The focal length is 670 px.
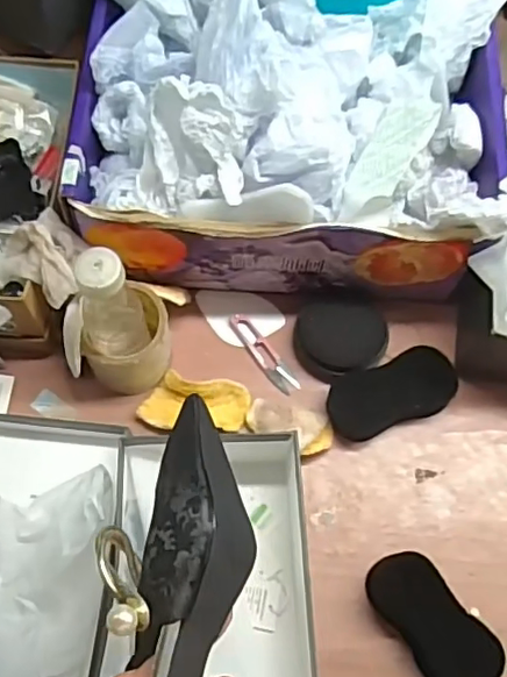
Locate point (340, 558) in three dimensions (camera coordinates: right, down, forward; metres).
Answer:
(0.081, 0.207, 0.620)

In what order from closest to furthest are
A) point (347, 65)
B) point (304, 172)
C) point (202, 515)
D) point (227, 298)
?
1. point (202, 515)
2. point (304, 172)
3. point (347, 65)
4. point (227, 298)

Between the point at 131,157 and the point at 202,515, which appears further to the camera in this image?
the point at 131,157

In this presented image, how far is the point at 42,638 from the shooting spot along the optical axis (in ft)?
1.804

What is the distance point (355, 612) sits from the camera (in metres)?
0.600

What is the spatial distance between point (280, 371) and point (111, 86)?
0.323 metres

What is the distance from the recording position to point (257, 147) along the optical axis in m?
0.603

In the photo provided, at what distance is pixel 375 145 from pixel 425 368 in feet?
0.713

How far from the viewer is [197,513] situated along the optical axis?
343mm

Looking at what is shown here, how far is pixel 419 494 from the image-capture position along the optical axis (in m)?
0.657

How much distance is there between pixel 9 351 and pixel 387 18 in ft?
1.662

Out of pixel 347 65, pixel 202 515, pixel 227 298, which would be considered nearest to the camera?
pixel 202 515

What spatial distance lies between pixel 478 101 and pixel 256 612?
0.517 meters

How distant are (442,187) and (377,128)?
0.085 meters

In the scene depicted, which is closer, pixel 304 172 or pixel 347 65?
pixel 304 172

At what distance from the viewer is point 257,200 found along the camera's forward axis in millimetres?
613

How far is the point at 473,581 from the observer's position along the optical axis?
62.2 cm

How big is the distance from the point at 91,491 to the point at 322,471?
23.3 cm

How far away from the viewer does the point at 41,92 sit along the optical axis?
29.93 inches

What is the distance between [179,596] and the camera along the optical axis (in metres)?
0.325

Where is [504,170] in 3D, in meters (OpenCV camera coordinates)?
(0.220, -0.147, 0.635)

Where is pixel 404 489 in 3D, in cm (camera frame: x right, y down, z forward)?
(14.6, 14.8, 65.8)

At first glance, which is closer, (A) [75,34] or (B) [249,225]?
(B) [249,225]
